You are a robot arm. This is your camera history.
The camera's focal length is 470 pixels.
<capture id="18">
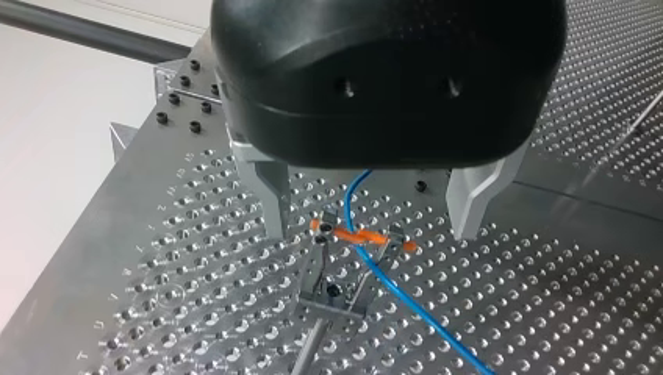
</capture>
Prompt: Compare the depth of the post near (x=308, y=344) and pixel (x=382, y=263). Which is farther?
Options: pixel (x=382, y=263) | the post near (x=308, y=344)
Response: the post near (x=308, y=344)

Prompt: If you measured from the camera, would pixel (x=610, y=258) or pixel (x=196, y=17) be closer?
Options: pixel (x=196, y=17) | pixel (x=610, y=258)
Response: pixel (x=610, y=258)

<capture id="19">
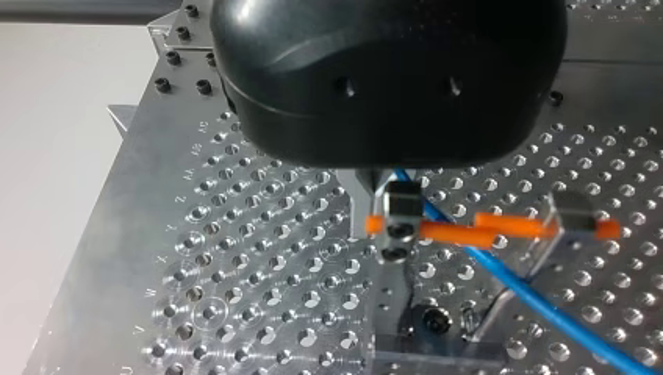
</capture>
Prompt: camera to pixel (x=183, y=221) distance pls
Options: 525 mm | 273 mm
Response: 273 mm

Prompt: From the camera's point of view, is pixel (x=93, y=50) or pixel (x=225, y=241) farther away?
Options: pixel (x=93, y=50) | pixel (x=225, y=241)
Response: pixel (x=93, y=50)

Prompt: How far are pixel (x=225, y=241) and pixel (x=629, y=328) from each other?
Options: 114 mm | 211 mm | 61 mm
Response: 211 mm

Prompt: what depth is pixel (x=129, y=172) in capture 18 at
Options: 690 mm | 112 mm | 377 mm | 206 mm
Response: 377 mm

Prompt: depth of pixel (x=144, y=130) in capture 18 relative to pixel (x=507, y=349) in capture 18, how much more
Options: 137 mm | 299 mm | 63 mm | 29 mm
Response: 63 mm

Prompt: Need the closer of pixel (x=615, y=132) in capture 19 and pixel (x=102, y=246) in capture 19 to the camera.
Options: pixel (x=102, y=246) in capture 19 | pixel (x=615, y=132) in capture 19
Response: pixel (x=102, y=246) in capture 19

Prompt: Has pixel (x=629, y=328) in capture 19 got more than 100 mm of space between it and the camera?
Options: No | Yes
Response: Yes

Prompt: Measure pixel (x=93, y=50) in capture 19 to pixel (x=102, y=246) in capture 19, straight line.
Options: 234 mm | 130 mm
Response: 234 mm

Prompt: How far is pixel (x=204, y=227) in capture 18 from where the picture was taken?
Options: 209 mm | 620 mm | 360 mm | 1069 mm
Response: 360 mm

